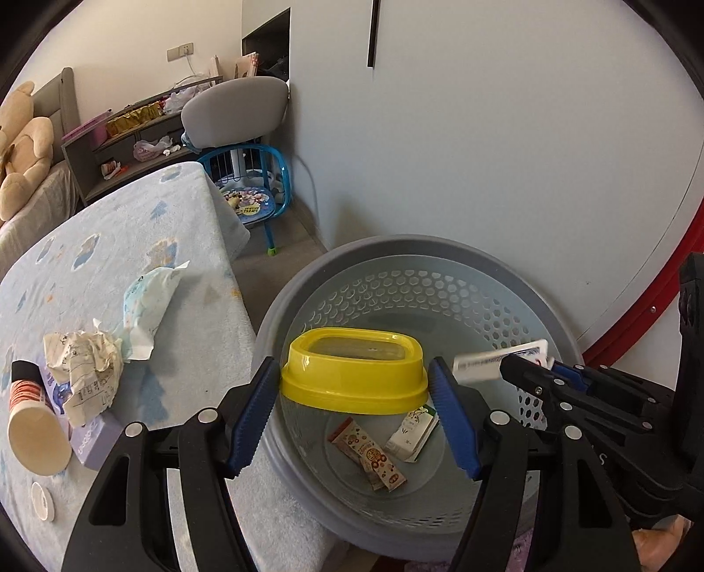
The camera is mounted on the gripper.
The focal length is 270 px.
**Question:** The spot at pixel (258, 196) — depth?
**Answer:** Roughly 32.7 in.

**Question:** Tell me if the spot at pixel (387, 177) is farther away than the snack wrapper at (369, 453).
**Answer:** Yes.

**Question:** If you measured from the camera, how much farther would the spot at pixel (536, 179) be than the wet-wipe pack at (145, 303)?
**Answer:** Roughly 2.5 in.

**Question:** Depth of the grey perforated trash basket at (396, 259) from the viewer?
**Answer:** Roughly 10.1 in.

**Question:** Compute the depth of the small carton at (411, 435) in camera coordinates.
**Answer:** Roughly 13.4 in.

